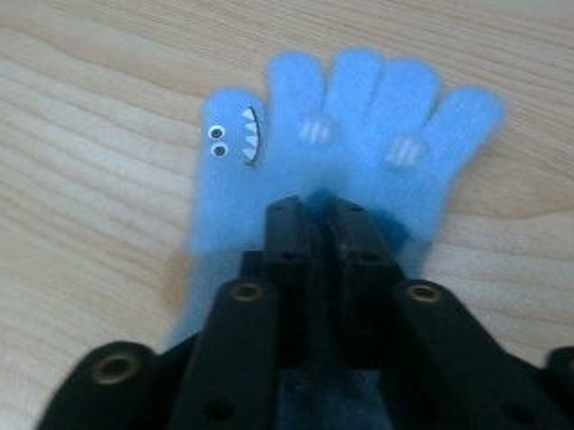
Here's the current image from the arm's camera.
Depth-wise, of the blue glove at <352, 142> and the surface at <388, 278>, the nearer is the surface at <388, 278>.
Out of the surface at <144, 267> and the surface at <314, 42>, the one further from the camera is the surface at <314, 42>.
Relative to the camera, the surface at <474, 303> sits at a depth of 112 mm.
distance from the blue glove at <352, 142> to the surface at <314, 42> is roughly 53 mm
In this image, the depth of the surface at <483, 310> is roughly 111 mm.
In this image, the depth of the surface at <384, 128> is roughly 125 mm.
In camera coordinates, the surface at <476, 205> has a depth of 125 mm.
